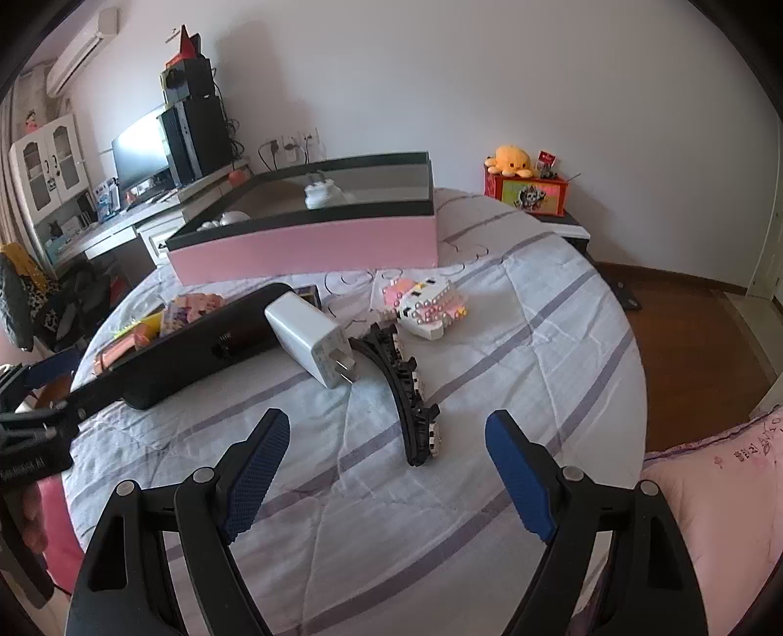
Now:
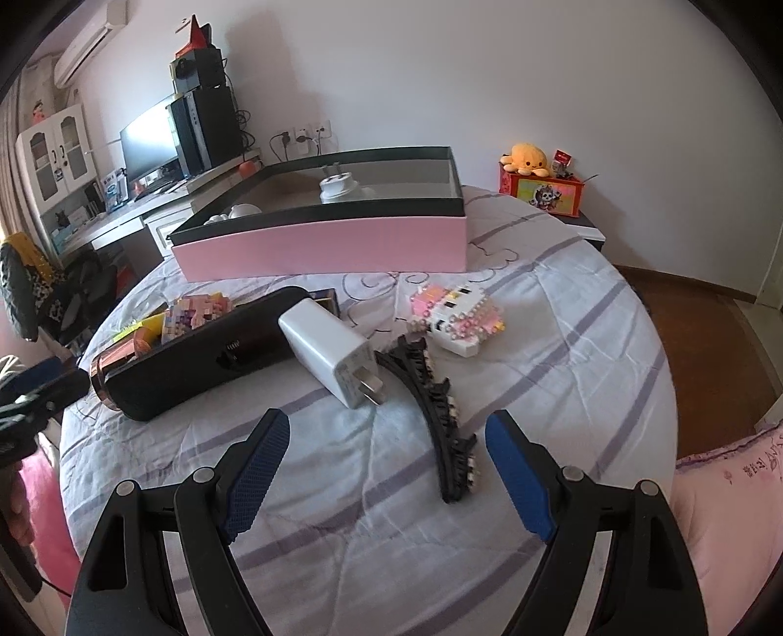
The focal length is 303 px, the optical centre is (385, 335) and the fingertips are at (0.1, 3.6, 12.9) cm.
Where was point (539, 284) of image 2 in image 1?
[506, 275]
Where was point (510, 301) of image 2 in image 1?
[478, 291]
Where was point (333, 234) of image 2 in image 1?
[316, 237]
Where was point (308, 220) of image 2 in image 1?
[292, 224]
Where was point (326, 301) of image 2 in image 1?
[308, 296]
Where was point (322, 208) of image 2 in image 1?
[307, 213]
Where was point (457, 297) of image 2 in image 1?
[424, 287]
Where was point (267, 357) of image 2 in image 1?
[256, 347]
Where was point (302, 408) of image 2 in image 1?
[286, 389]
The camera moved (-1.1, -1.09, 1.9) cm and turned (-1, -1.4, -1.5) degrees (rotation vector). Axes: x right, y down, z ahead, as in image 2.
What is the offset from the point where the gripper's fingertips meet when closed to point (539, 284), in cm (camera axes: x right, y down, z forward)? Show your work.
Same point in image 1: (506, 275)
Lens distortion: too large to triangulate
Depth by eye ~ 19.8 cm
Right of the camera ~ 11.2 cm
Down from the camera ~ -3.7 cm
Offset = (right, down, depth) - fingertips = (11.2, -3.7, 19.8) - (0.1, 3.6, 12.9) = (11.1, -7.3, 6.9) cm
Would closing now pinch that exact spot? no
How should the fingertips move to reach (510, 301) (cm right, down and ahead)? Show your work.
Same point in image 1: (478, 291)
Lens distortion: too large to triangulate
Depth by eye ~ 18.8 cm
Right of the camera ~ 8.3 cm
Down from the camera ~ -2.3 cm
Offset = (right, down, depth) - fingertips = (8.3, -2.3, 18.8) - (0.1, 3.6, 12.9) = (8.2, -5.9, 5.9) cm
Would closing now pinch that exact spot? no
